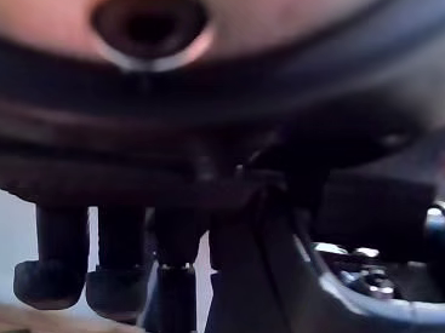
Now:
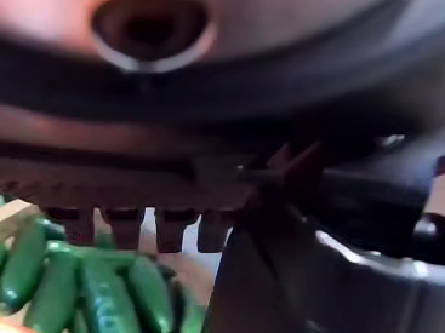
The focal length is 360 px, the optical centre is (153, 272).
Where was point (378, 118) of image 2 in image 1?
on the gripper
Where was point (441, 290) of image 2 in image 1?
moved
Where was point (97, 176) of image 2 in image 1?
on the gripper
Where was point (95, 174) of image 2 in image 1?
on the gripper
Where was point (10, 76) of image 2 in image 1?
on the gripper
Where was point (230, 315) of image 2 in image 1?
on the gripper
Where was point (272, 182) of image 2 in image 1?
on the gripper
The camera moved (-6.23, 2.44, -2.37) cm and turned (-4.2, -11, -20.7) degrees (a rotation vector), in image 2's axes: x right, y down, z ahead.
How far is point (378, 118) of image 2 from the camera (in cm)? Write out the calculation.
Same point in image 1: it moves with the camera, so can't triangulate
Estimated depth ≈ 5.1 cm
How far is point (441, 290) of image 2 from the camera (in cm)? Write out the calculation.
Same point in image 1: it moved, so can't triangulate
Estimated depth ≈ 4.4 cm
